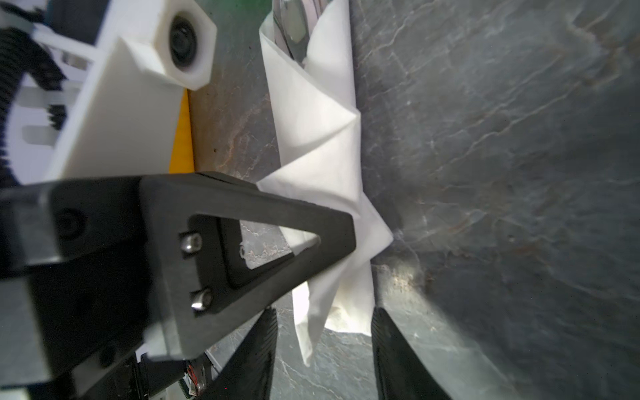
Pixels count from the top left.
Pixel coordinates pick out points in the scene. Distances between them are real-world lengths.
### What is the Euclidean distance between pixel x=515, y=93 and pixel x=106, y=140? Answer in a sentence.
In the real scene, pixel x=515, y=93 and pixel x=106, y=140 are separated by 14.8 cm, point to point.

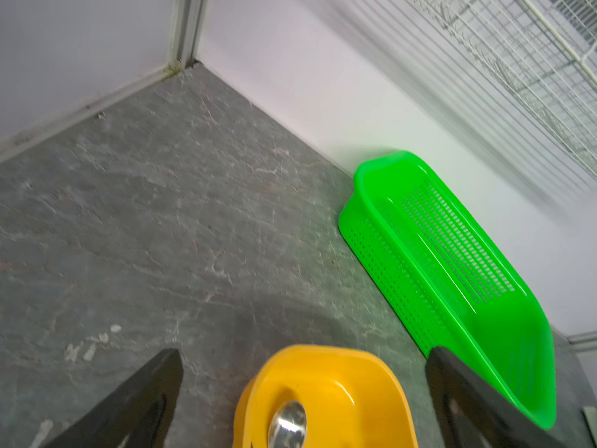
### What is the Euclidean distance between pixel x=344, y=77 and pixel x=61, y=198? Answer in a sentence.
In the real scene, pixel x=344, y=77 and pixel x=61, y=198 are separated by 43.3 cm, point to point.

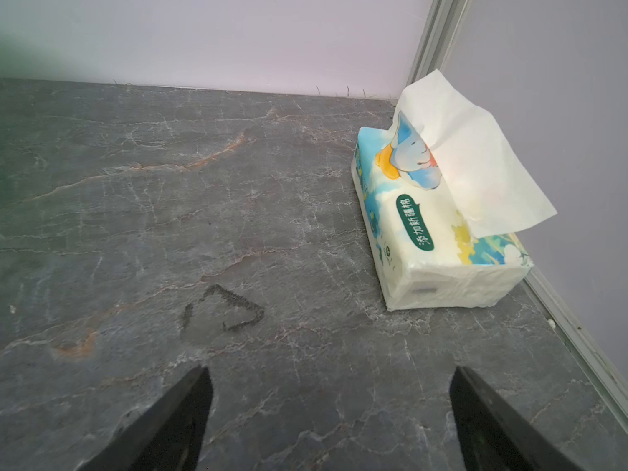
### What is the Euclidean distance between pixel x=264, y=422 and pixel x=382, y=224? Answer in a sentence.
In the real scene, pixel x=264, y=422 and pixel x=382, y=224 are separated by 12.6 cm, point to point.

